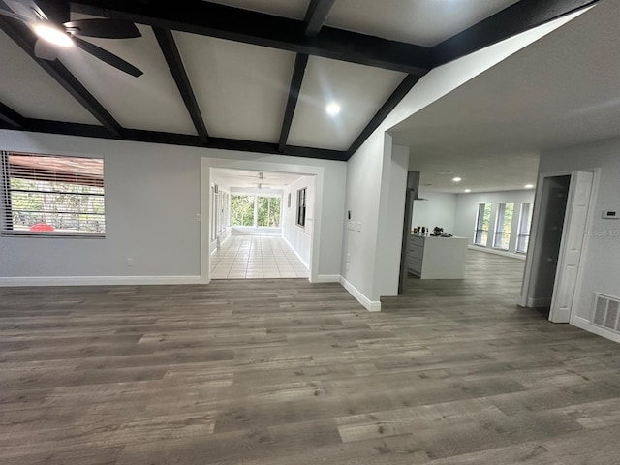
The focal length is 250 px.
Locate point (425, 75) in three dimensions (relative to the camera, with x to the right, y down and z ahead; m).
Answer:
(1.22, -1.65, 2.63)

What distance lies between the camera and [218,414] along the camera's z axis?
69.0 inches

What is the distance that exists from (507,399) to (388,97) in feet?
11.0

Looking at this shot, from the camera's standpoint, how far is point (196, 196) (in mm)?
4508

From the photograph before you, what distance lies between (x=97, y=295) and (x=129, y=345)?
1877 mm

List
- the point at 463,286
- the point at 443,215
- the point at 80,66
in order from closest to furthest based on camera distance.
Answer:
the point at 80,66 → the point at 463,286 → the point at 443,215

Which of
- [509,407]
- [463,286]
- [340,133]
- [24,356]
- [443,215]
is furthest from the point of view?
[443,215]

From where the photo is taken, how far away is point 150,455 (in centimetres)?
143

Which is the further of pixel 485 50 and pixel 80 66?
pixel 80 66

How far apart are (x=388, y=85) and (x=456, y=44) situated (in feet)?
3.07

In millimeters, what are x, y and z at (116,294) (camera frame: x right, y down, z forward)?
(-2980, 963, 3861)

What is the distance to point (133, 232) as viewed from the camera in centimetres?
436

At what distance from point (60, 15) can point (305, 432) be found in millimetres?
3408

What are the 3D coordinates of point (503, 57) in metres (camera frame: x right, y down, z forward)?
(1.39, -1.26, 1.80)

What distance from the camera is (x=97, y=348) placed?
246 cm

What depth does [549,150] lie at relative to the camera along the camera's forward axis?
3.86 meters

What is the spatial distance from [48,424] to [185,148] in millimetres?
3912

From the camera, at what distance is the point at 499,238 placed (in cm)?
1005

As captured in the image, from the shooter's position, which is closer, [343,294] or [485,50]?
[485,50]

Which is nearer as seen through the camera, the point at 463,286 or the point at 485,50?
the point at 485,50

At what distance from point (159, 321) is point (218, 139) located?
3.03 metres

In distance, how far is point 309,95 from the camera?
10.7 ft

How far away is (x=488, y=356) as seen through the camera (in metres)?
2.60
